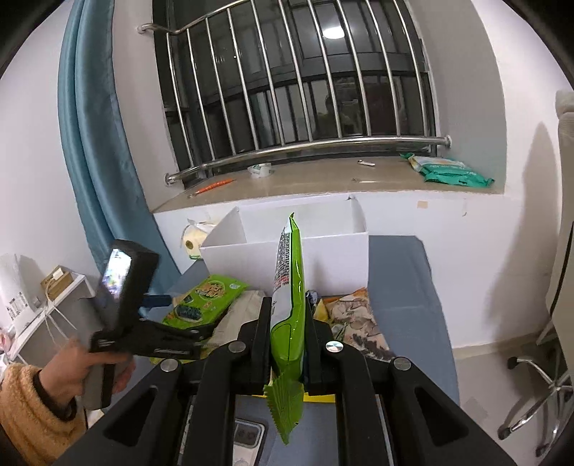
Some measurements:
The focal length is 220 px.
what is distance of the point at (169, 285) to the camera
Roughly is fine. Use a full sentence. Answer: Measured from the camera, the point at (169, 285) is 790 millimetres away.
What's the camera depth reading for the point at (194, 95)? Roughly is fine. Use a full sentence. Answer: The estimated depth of the point at (194, 95) from the camera is 889 millimetres.
300 millimetres — is the point at (140, 139) closer than that to the camera? Answer: No.
Does the point at (323, 296) lie farther from the camera than the point at (399, 190)? Answer: No.
